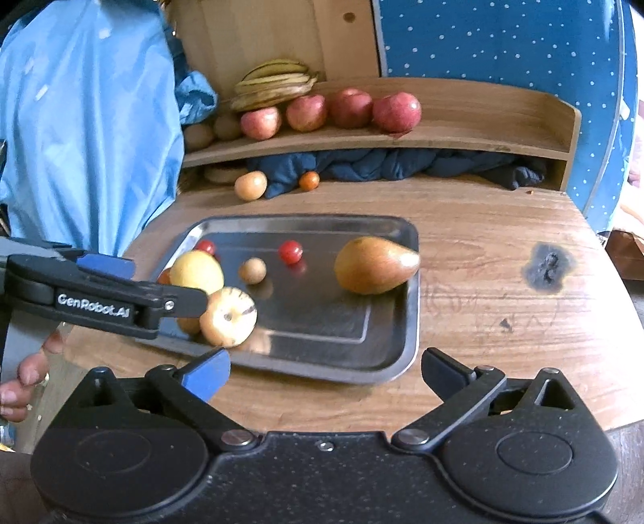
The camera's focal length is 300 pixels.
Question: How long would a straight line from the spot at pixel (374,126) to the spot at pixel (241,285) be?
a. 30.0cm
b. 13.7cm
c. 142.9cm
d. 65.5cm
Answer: a

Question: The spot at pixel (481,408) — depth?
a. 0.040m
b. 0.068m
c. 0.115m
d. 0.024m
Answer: b

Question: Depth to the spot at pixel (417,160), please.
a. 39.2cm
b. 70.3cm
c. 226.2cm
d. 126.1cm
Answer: a

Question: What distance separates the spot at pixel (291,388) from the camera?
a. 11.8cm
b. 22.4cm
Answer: b

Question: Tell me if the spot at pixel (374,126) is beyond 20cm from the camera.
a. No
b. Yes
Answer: b

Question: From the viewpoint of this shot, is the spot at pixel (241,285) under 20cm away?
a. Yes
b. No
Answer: b

